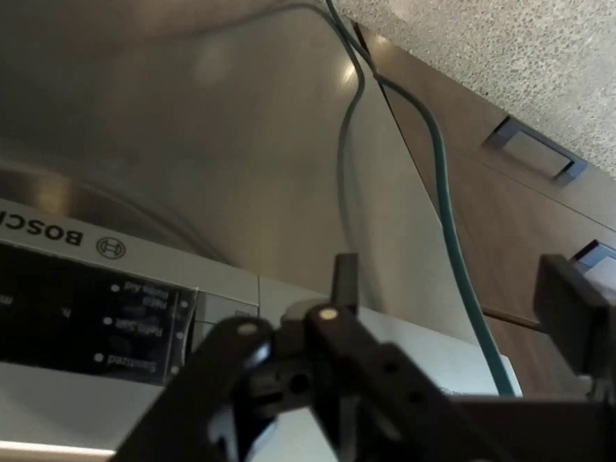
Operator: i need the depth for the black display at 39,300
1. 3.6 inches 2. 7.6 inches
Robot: 2
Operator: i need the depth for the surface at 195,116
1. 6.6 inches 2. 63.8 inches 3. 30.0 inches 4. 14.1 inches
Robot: 4
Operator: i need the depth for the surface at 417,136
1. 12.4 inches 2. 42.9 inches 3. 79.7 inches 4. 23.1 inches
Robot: 4
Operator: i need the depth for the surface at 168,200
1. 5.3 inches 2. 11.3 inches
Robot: 2
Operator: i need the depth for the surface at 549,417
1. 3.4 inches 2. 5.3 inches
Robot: 1
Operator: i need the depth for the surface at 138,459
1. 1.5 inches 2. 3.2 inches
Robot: 2
